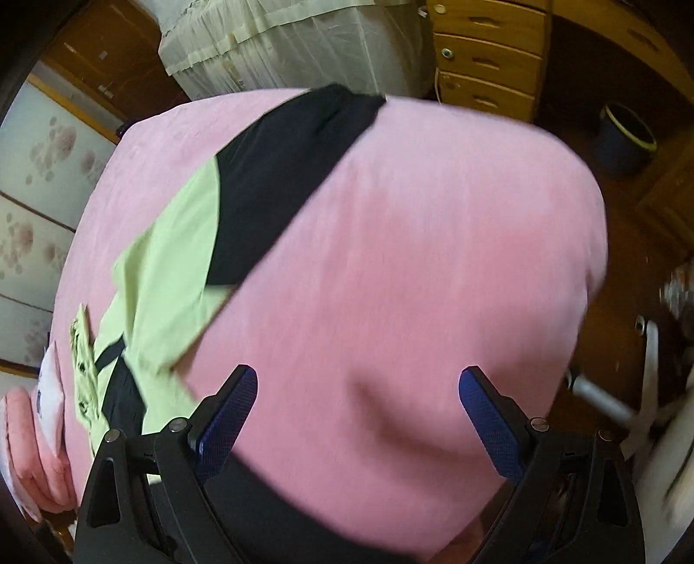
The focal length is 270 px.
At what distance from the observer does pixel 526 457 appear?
58mm

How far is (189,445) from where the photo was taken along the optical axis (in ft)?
0.21

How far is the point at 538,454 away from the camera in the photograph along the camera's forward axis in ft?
0.18

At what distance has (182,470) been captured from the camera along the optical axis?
51mm

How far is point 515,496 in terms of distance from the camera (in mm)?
43

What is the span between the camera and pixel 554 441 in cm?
5.7

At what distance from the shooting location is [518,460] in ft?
0.19

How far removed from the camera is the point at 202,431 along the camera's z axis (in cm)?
7.1
